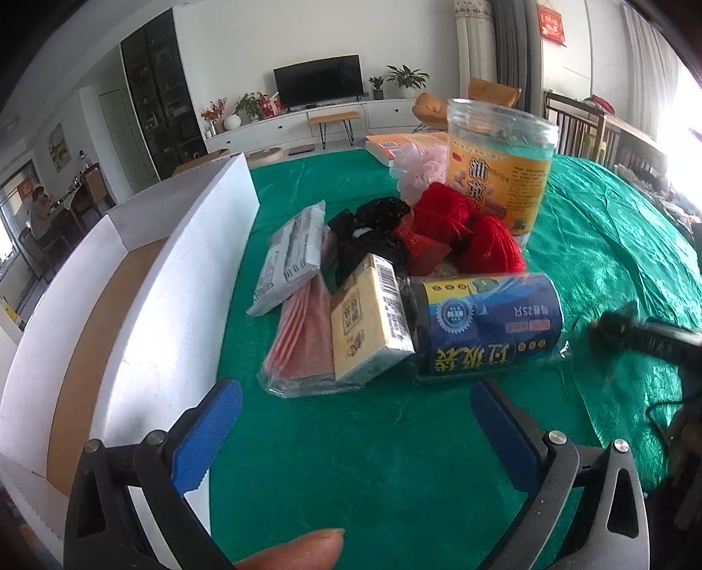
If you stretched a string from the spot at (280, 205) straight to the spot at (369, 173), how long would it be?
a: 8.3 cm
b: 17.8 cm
b
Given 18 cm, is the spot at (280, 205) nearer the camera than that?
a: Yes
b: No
b
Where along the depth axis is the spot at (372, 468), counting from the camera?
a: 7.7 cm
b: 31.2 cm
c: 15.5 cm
c
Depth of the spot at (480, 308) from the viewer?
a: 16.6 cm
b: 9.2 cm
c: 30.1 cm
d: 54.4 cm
a
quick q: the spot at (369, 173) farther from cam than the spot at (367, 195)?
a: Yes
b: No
a
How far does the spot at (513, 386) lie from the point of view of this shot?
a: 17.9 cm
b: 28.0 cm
a
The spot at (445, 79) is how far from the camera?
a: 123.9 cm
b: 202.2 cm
b
